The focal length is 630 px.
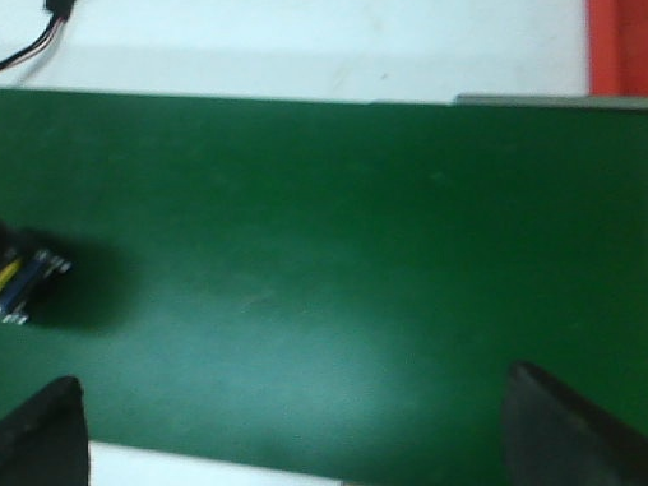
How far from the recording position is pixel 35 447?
9.1 centimetres

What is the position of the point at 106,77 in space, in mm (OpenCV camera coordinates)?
(-125, -95, 355)

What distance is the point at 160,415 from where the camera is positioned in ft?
0.725

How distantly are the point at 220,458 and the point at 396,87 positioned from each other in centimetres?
21.0

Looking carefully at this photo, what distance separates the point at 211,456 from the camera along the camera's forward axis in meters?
0.215

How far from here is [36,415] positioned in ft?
0.307

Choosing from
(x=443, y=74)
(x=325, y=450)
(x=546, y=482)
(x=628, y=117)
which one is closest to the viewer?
(x=546, y=482)

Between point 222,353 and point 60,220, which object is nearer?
point 222,353

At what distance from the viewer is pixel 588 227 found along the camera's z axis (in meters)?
0.231

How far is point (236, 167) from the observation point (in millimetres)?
251

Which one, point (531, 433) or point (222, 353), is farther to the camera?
point (222, 353)

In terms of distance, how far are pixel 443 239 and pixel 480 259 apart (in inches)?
0.59

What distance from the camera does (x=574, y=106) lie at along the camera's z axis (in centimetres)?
24.5

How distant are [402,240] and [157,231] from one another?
0.095 meters

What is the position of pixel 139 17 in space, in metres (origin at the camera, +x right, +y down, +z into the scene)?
(-0.109, -0.133, 0.369)

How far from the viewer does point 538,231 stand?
0.761ft

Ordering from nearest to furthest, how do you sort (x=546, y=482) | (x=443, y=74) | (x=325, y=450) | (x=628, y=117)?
(x=546, y=482) → (x=325, y=450) → (x=628, y=117) → (x=443, y=74)

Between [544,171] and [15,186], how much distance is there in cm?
21.0

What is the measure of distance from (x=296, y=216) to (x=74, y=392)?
0.477 ft

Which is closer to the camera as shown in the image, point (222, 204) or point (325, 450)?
point (325, 450)

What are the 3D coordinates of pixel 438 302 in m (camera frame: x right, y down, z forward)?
(0.041, 0.021, 0.227)

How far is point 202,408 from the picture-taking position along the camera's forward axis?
0.724ft

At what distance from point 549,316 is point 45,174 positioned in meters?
0.204
